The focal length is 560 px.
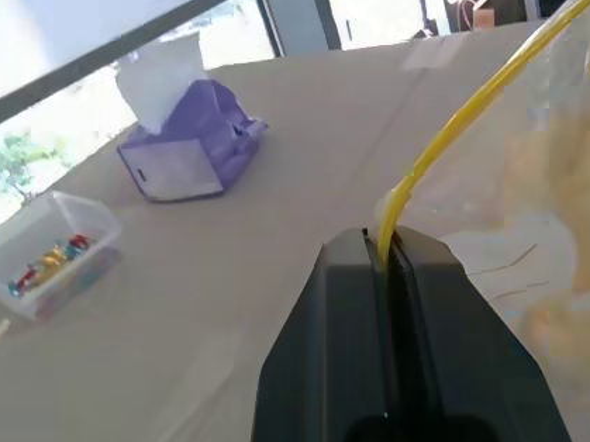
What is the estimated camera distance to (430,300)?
2.78 inches

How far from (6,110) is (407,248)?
2.651 ft

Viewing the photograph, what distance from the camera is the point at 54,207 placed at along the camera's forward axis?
497mm

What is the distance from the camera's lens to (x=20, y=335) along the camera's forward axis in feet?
1.368

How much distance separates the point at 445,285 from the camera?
0.073 m

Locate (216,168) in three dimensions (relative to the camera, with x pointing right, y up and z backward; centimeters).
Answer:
(-6.7, 4.5, -48.2)

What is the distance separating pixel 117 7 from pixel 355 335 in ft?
3.008

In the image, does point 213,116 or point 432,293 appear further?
point 213,116

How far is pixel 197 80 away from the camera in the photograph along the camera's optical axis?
52.4 cm

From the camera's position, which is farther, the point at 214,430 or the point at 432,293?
the point at 214,430

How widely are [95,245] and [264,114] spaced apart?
0.249 metres

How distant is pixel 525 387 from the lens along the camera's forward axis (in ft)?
0.198

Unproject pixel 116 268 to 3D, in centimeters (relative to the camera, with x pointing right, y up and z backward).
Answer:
(-14.2, -3.8, -45.4)

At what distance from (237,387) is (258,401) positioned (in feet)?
0.823

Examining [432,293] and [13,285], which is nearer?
[432,293]

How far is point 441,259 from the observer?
0.078m

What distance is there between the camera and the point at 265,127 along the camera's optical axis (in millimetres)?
561

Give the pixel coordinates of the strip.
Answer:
(493, 93)
